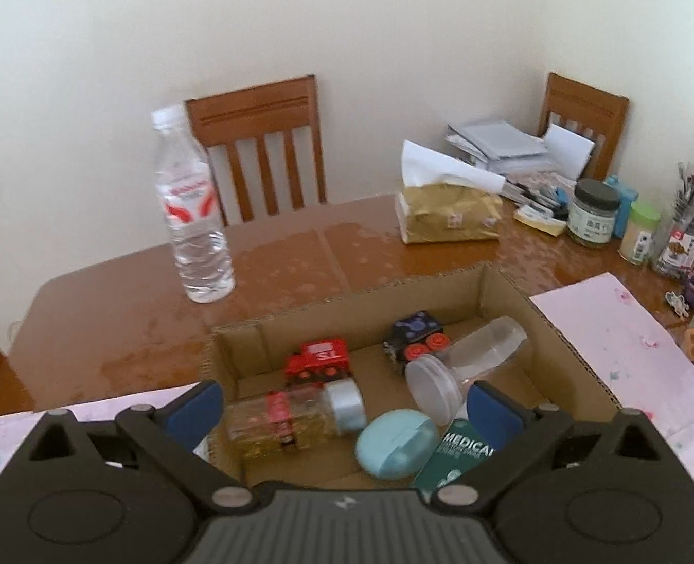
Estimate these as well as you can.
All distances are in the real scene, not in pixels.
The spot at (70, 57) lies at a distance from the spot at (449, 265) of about 117 cm.
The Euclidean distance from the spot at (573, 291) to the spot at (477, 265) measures 16 cm.
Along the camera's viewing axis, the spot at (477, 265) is 32 cm out.
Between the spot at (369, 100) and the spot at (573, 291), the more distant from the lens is the spot at (369, 100).
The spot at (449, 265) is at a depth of 45 cm.
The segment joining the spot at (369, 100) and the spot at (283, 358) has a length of 105 cm.
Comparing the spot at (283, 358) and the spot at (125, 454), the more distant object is the spot at (283, 358).
